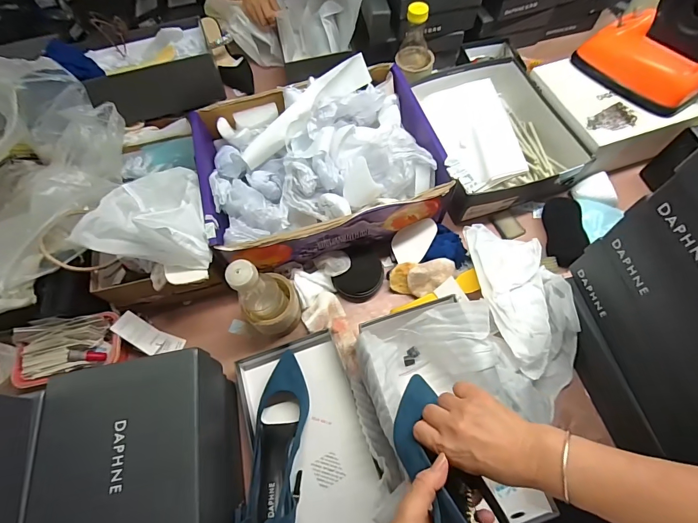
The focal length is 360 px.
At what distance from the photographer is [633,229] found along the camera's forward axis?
16.62 inches

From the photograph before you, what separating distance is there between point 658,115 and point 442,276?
0.503 meters

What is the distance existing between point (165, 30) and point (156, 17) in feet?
6.693

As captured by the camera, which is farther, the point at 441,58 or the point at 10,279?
the point at 441,58

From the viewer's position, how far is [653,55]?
63.9 centimetres

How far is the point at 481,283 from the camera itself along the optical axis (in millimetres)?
593

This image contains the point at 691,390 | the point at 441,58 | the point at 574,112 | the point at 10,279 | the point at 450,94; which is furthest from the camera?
the point at 441,58

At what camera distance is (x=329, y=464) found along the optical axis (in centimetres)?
54.3

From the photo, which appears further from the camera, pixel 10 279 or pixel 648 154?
pixel 648 154

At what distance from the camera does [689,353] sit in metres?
0.382

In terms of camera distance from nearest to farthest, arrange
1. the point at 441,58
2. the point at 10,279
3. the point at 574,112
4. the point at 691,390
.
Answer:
the point at 691,390
the point at 10,279
the point at 574,112
the point at 441,58

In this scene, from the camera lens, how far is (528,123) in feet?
2.545

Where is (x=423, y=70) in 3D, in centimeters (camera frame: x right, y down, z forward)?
(16.6, -42.3, 80.4)

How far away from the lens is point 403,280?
2.107ft

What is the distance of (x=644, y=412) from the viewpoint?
471 millimetres

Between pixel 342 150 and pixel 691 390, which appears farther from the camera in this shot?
pixel 342 150

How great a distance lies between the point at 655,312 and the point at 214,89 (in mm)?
810

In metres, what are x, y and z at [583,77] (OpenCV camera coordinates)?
(0.461, -0.361, 0.714)

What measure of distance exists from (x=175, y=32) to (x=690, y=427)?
3.270 feet

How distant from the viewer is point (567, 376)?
1.869 ft

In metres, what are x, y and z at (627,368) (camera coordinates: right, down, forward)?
(0.371, 0.142, 0.484)

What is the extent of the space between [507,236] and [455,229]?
0.096m

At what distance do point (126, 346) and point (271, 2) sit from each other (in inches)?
32.56
